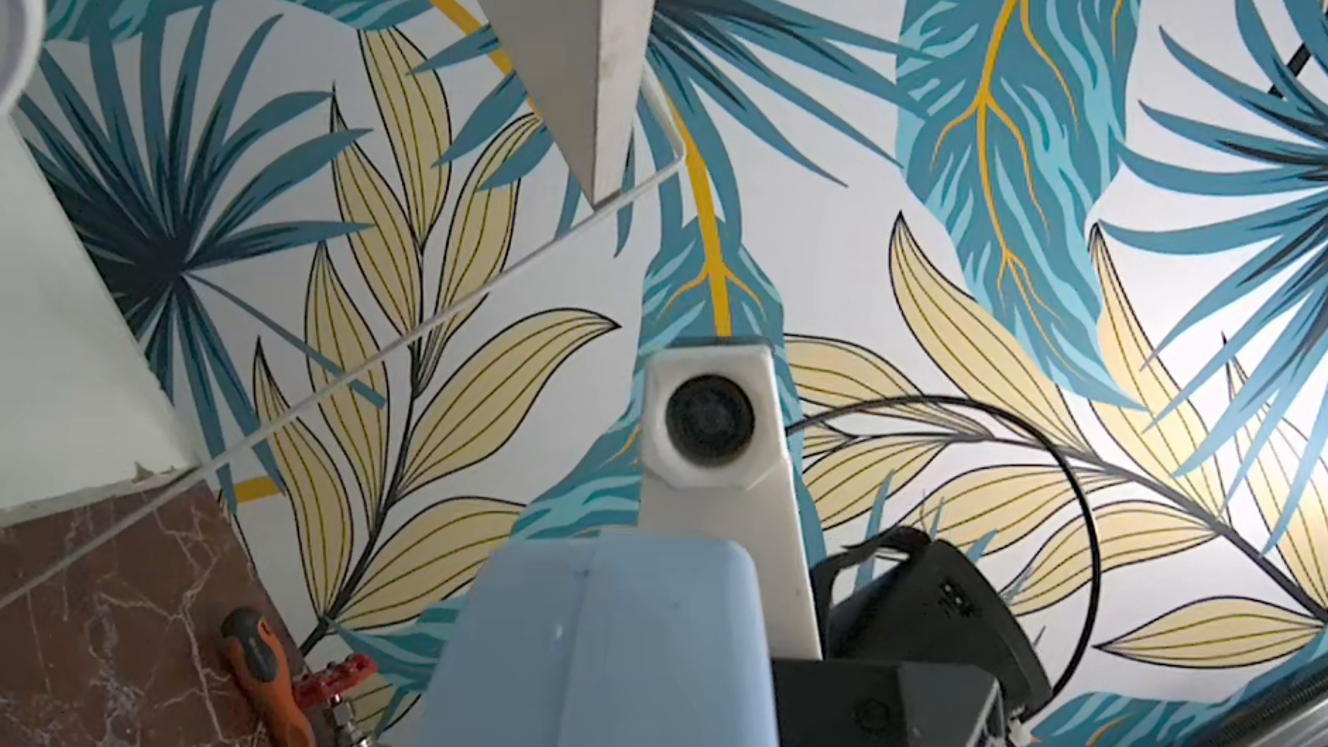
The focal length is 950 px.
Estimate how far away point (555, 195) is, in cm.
76.7
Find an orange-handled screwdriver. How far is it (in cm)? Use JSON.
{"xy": [251, 643], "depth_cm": 61.5}
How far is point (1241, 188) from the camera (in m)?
0.747
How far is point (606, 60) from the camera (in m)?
0.173
